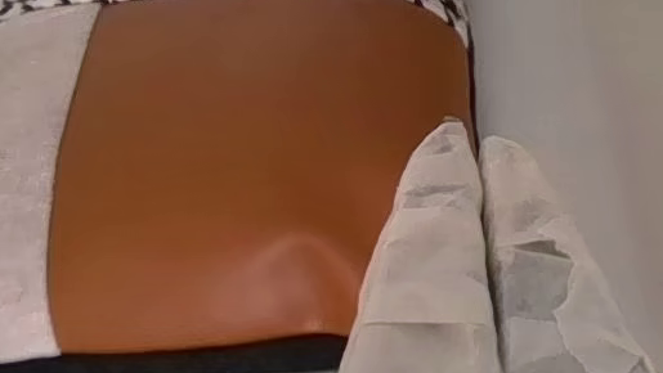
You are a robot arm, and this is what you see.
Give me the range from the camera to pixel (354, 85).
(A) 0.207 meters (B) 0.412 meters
(B)
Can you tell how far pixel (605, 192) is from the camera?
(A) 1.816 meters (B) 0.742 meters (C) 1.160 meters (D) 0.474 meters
(D)
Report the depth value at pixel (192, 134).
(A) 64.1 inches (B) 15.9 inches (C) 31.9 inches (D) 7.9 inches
(B)
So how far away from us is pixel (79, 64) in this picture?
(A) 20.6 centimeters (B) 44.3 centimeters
(B)
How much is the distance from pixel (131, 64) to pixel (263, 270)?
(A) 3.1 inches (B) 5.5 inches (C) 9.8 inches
(B)
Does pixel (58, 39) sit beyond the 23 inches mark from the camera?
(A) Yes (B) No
(B)
